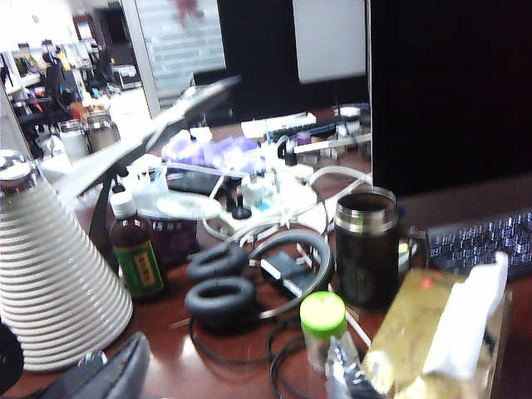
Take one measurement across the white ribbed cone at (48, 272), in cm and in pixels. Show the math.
True size ≈ 22.0 cm
Edges: (12, 195), (86, 351)
Size in pixels = √((86 − 12)² + (351 − 195)²) = 173 px
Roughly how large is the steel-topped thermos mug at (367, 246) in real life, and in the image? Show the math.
True size ≈ 15.9 cm
Edges: (367, 187), (367, 306)
Size in pixels = 306 − 187 = 119 px
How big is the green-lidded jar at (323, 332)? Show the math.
True size ≈ 7.7 cm
Edges: (321, 291), (325, 361)
Size in pixels = √((325 − 321)² + (361 − 291)²) = 70 px
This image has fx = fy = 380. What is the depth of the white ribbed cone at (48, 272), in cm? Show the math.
Distance from the camera = focal length × true size ÷ size in pixels = 380 × 22.0 ÷ 173 = 48.3 cm
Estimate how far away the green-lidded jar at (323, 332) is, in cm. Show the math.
Distance from the camera = focal length × true size ÷ size in pixels = 380 × 7.7 ÷ 70 = 41.8 cm
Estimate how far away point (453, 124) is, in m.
0.494
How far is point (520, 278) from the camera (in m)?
0.539
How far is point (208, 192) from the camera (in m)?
0.891
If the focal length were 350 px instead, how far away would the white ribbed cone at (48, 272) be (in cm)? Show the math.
Distance from the camera = focal length × true size ÷ size in pixels = 350 × 22.0 ÷ 173 = 44.5 cm
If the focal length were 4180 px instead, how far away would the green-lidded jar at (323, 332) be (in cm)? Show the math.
Distance from the camera = focal length × true size ÷ size in pixels = 4180 × 7.7 ÷ 70 = 459.8 cm
